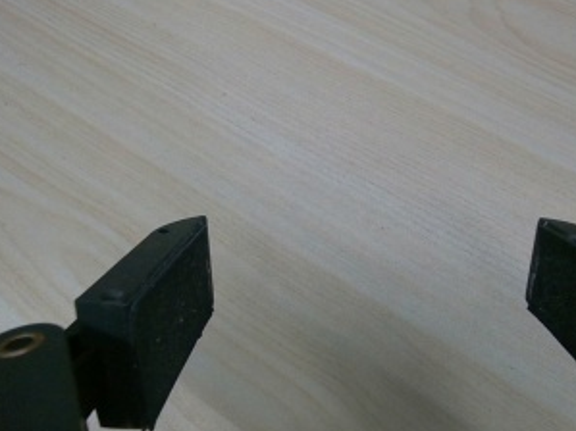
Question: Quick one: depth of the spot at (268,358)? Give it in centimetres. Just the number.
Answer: 13.3

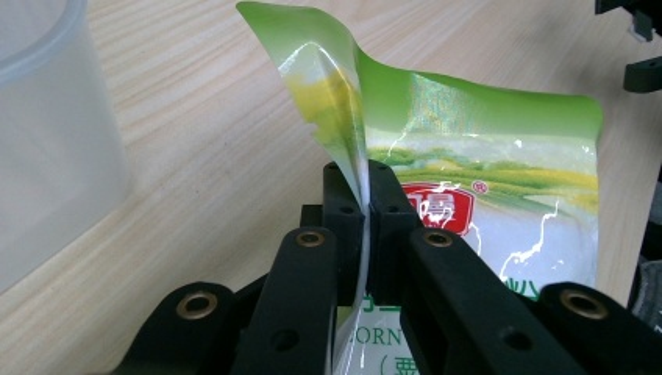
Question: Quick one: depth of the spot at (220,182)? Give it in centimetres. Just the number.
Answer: 15.9

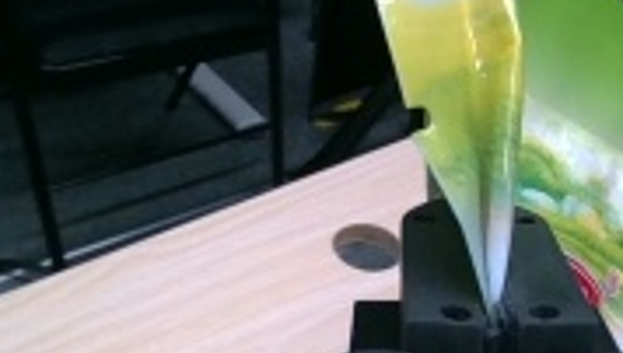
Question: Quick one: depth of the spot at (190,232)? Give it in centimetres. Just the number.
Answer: 53.3

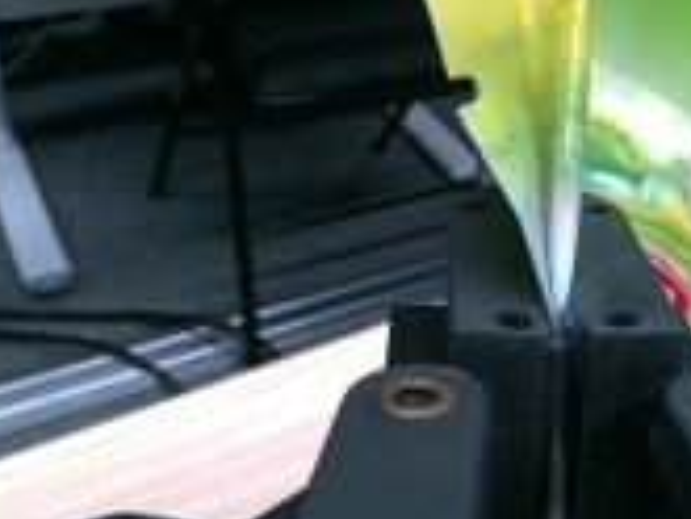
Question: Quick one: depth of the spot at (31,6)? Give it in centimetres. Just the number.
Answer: 167.9

